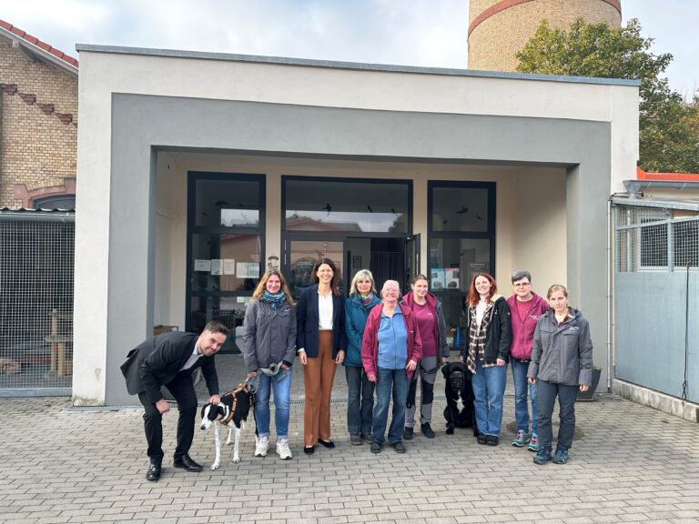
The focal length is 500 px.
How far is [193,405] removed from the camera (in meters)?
4.34

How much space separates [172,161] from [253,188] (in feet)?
4.90

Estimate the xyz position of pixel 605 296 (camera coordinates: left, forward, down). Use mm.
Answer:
(-3602, 7074, 480)

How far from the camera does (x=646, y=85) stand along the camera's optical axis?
1706 centimetres

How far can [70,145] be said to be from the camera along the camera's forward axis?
473 inches

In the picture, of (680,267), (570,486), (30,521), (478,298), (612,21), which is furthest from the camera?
(612,21)

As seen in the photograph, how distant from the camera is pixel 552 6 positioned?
25.9m

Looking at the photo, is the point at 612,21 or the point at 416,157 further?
the point at 612,21

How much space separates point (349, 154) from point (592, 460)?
4504mm

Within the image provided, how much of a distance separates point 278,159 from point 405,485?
6208 millimetres

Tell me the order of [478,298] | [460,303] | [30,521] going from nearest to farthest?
1. [30,521]
2. [478,298]
3. [460,303]

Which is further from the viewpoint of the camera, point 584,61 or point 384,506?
point 584,61

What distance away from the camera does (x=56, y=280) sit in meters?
6.57

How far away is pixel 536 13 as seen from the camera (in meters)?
26.0

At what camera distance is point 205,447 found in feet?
16.0

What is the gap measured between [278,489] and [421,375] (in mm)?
1864

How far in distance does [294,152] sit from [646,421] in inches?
212

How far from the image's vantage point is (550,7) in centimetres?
2586

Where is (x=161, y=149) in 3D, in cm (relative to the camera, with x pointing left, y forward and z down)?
(247, 662, -148)

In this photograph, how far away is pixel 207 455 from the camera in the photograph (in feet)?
15.3

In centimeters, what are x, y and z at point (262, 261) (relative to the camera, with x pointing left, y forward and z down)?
(163, 943, -1)

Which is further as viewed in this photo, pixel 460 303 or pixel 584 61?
pixel 584 61

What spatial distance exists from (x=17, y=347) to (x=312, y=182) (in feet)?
17.8
